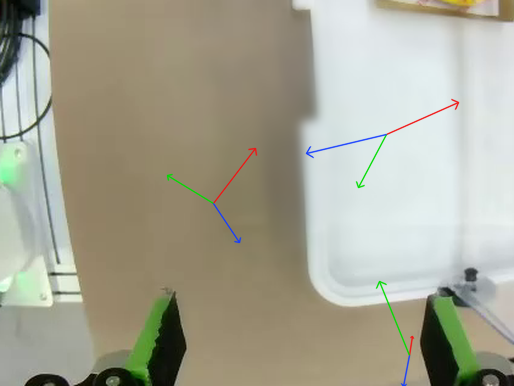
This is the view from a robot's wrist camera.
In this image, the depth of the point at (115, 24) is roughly 38.4 cm.
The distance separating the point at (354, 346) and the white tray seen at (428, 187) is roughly 18.8 cm.
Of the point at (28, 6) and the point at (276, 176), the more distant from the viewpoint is the point at (28, 6).
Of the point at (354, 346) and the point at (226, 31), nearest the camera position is the point at (226, 31).
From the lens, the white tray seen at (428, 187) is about 40.8 cm away.
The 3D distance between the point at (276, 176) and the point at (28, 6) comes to 41.0 cm.
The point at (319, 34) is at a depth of 37.8 cm.
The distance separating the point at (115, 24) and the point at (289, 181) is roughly 22.5 cm.
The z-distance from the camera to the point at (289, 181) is 41.4 cm.
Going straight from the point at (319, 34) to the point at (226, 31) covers 8.6 cm.
